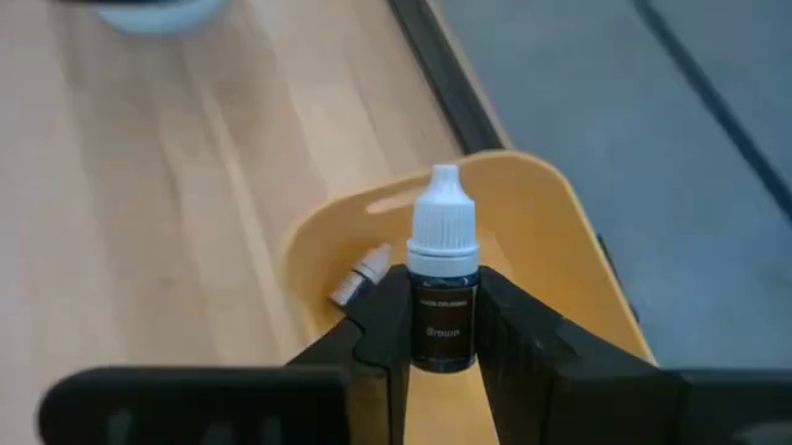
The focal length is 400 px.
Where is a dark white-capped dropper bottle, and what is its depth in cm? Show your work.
Location: (443, 242)
Endpoints: (443, 165), (443, 372)
Span in pixels = 372 - 165 = 207 px
Physical span ≈ 5.1 cm
Depth = focal length · physical span / span in pixels = 400 · 5.1 / 207 = 9.9 cm
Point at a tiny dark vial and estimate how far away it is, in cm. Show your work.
Location: (443, 296)
Endpoints: (444, 278), (444, 372)
Span in pixels = 372 - 278 = 94 px
Physical span ≈ 2.2 cm
Depth = focal length · physical span / span in pixels = 400 · 2.2 / 94 = 9.4 cm
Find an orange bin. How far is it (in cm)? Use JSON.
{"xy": [540, 246], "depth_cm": 22.5}
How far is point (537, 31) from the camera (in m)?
1.339
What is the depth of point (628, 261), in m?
1.141
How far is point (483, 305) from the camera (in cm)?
8.9
